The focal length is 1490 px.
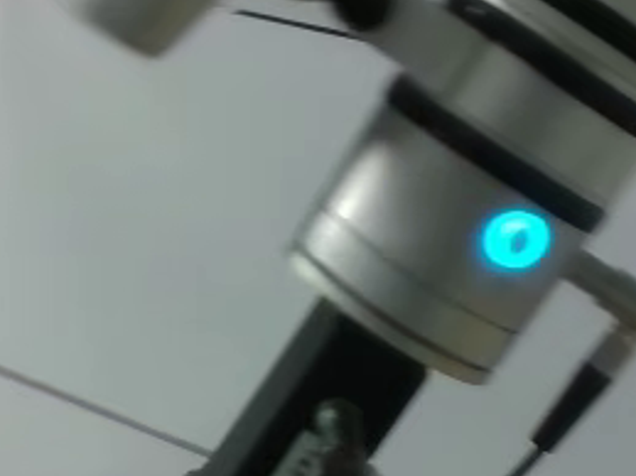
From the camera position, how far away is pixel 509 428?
0.728 metres

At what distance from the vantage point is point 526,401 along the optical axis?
0.740m

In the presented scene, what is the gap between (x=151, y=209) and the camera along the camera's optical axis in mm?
873

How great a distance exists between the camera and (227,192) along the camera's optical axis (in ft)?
2.879

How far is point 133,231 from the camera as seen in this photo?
85.9 centimetres

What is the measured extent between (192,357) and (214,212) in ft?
0.384

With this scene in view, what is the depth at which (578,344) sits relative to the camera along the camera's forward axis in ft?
2.511

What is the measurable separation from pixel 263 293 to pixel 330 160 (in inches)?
4.58

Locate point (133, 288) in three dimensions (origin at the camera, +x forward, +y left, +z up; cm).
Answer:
(82.3, 10.2, -2.7)

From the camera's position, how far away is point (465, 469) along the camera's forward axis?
710 mm

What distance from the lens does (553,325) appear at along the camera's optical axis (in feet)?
2.548

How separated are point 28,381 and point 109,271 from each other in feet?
0.293

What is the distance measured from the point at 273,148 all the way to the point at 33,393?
0.743ft

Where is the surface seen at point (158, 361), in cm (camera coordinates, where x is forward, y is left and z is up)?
(77.8, 8.3, -6.5)

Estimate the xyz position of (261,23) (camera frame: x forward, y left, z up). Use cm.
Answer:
(100.8, 3.8, 14.1)

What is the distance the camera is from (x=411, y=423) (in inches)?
28.92
